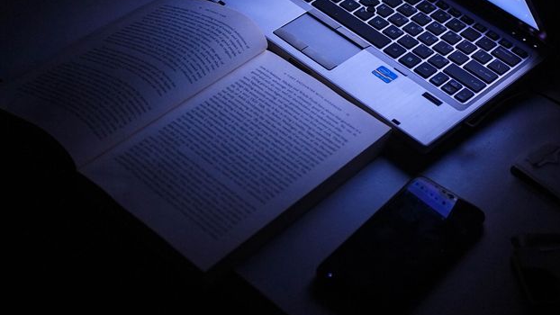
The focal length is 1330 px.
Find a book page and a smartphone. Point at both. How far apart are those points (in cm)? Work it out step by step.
Book page: pixel (235, 157), depth ≈ 115.8 cm
Smartphone: pixel (400, 248), depth ≈ 110.8 cm
Gap in the image plane ≈ 15.7 cm
Depth gap = 115.8 - 110.8 = 5.0 cm
Total distance = sqrt(gap in the image plane^2 + depth gap^2) = sqrt(15.7^2 + 5.0^2) = 16.5 cm
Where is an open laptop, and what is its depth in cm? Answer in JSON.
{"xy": [387, 5], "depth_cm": 131.4}
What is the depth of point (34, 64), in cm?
123.1
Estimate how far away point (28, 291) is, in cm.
152.5
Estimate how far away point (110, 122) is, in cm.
116.5
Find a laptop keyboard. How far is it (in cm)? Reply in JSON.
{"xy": [395, 15], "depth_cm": 130.2}
